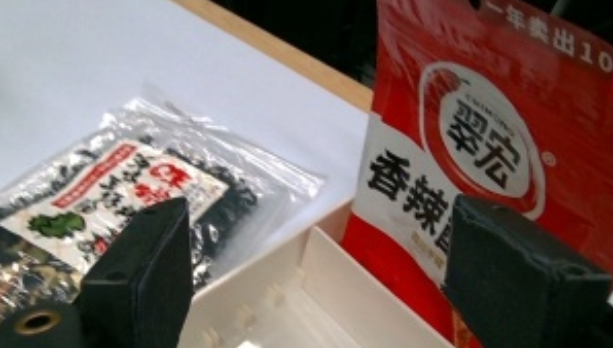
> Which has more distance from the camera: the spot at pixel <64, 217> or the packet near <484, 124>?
the spot at pixel <64, 217>
